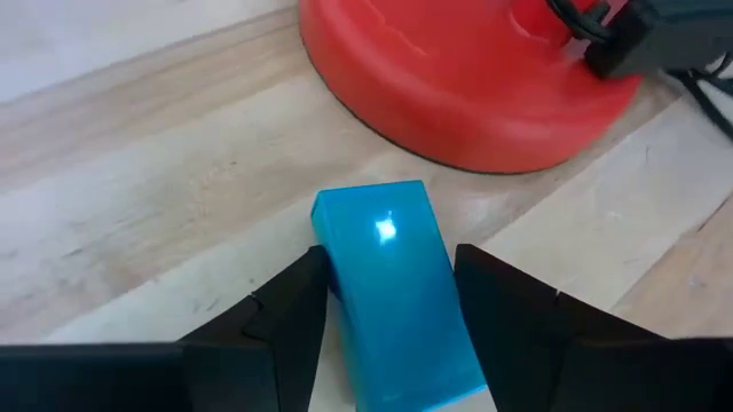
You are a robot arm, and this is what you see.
What depth does the camera see the spot at (359, 125) at?
A. 12 cm
B. 20 cm
C. 7 cm
Answer: A
Camera-wise, the spot at (633, 222) or the teal block located at (394, 291), which is closer?
A. the teal block located at (394, 291)
B. the spot at (633, 222)
Answer: A
Work out how far the spot at (580, 224) is from the camera's viewpoint.
A. 19 cm
B. 12 cm
Answer: B
Depth to the spot at (684, 104), please.
A. 106 cm
B. 15 cm
C. 55 cm
D. 29 cm
Answer: B
